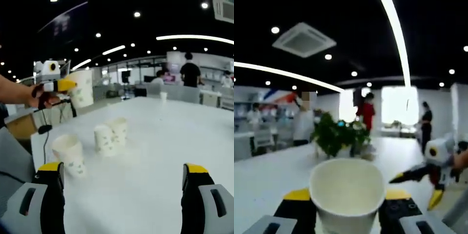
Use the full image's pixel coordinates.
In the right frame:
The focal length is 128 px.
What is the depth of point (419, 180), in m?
0.332
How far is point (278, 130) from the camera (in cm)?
275.9
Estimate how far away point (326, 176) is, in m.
0.106
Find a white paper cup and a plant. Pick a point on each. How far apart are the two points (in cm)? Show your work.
White paper cup: pixel (347, 200), depth ≈ 10.7 cm
Plant: pixel (339, 135), depth ≈ 75.0 cm
Gap in the image plane ≈ 5.6 cm
Depth gap = 75.0 - 10.7 = 64.3 cm
Total distance = sqrt(gap in the image plane^2 + depth gap^2) = sqrt(5.6^2 + 64.3^2) = 64.5 cm
